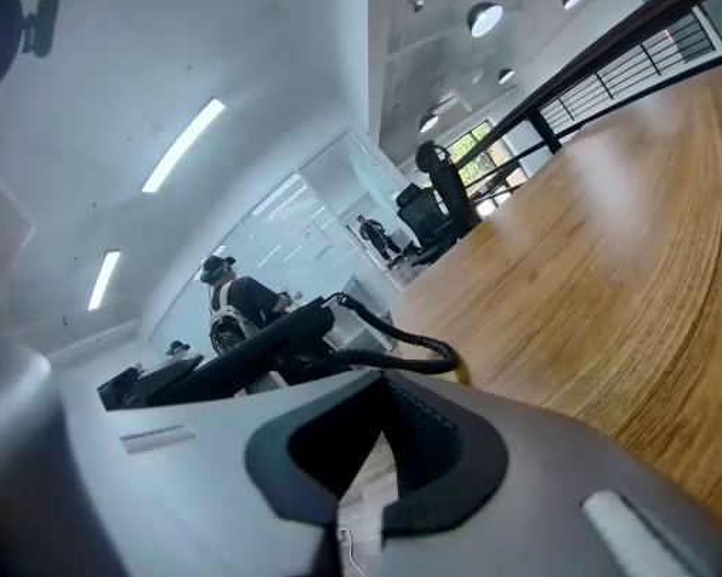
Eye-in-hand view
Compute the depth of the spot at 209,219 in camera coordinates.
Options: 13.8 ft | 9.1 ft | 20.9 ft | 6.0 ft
9.1 ft
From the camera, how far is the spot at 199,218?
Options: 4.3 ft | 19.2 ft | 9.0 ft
9.0 ft
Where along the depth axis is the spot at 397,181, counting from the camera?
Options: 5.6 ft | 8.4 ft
8.4 ft
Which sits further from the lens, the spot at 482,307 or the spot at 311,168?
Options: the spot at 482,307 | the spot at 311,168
the spot at 311,168
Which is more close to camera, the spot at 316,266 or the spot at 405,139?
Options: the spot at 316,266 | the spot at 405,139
the spot at 316,266
